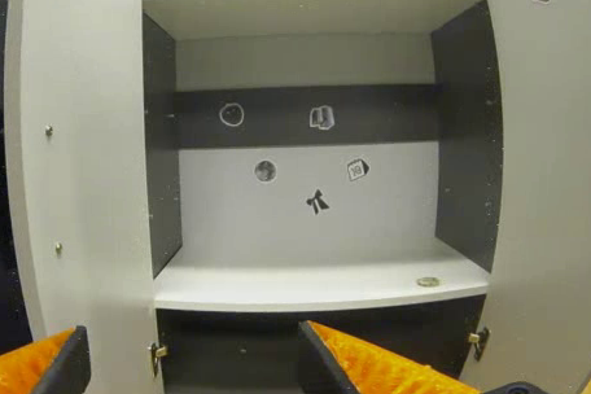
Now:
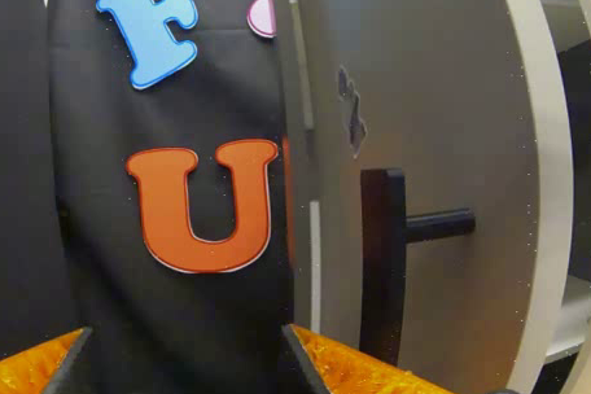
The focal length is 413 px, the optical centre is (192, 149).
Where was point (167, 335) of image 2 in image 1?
hidden
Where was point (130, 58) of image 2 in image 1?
hidden
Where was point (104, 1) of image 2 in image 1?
out of view
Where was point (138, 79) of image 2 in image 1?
hidden
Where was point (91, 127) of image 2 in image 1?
hidden
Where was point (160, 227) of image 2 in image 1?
hidden
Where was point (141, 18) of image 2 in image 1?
hidden
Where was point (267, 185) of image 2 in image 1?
hidden
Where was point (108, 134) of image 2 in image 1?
hidden
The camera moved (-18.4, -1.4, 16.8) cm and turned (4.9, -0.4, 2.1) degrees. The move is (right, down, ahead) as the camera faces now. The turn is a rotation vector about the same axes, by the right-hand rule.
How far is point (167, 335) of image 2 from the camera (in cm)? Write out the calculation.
Match in image 1: hidden, so can't triangulate
Depth by eye ≈ 95.6 cm
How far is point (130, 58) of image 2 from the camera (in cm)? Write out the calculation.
Match in image 1: hidden, so can't triangulate
Depth by eye ≈ 101.5 cm
